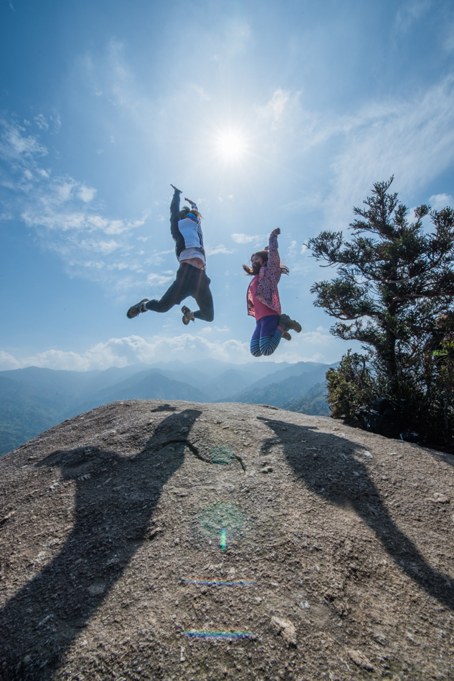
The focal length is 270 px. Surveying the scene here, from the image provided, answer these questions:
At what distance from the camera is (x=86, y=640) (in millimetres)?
1650

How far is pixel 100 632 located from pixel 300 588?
130cm

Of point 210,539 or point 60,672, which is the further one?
point 210,539

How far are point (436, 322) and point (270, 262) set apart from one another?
3536 millimetres

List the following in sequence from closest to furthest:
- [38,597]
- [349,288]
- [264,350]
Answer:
[38,597] < [264,350] < [349,288]

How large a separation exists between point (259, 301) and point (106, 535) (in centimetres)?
502

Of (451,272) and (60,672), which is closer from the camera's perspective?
(60,672)

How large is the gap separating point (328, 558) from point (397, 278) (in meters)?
7.03

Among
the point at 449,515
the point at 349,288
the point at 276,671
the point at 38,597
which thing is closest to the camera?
the point at 276,671

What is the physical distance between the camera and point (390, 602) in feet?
6.03

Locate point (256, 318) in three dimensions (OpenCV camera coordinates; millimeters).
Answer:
(707, -526, 6500)

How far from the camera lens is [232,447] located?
3.68 m

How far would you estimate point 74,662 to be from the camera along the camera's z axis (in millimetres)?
1523

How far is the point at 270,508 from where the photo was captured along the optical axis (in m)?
2.56

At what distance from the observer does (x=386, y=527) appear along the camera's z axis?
2.44 metres

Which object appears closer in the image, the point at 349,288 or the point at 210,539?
the point at 210,539

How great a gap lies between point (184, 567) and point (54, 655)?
841mm

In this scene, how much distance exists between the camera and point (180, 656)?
1.52m

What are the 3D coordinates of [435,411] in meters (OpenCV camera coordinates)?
(3.60, 1.23, 4.76)

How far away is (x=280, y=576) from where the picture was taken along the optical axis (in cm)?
196

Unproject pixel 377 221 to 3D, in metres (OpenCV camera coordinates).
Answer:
(4.60, -3.63, 8.41)

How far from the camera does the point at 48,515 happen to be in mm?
2791

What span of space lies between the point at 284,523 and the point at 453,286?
666 cm
